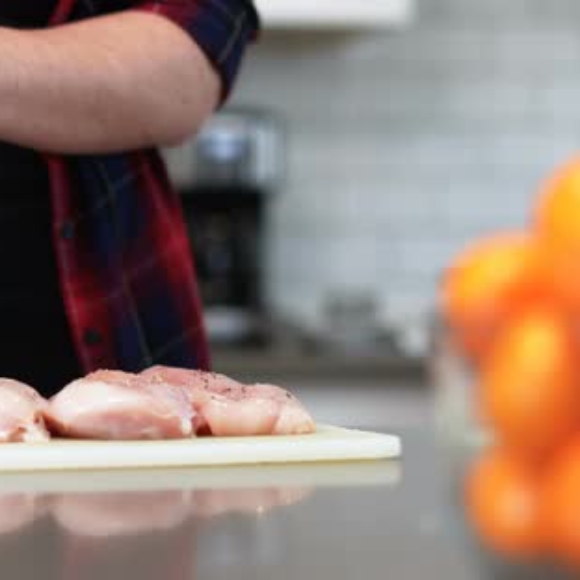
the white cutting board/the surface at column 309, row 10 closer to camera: The white cutting board
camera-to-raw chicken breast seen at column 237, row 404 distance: 1.63 meters
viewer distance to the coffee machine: 3.71 meters
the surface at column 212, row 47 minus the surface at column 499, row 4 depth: -1.92 meters
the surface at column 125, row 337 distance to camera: 2.24 meters
